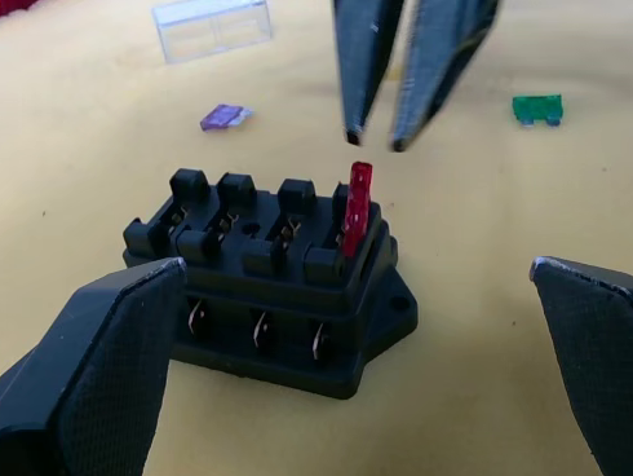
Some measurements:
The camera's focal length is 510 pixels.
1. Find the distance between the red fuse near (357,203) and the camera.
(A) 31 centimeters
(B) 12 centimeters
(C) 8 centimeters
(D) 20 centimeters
(B)
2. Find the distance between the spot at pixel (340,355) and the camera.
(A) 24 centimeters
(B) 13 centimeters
(B)
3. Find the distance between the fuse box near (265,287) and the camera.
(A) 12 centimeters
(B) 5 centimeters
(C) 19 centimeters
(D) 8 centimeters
(A)
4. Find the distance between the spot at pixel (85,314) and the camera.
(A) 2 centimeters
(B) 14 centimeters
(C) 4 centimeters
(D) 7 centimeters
(D)
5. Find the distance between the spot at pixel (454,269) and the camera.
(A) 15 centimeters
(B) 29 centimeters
(A)
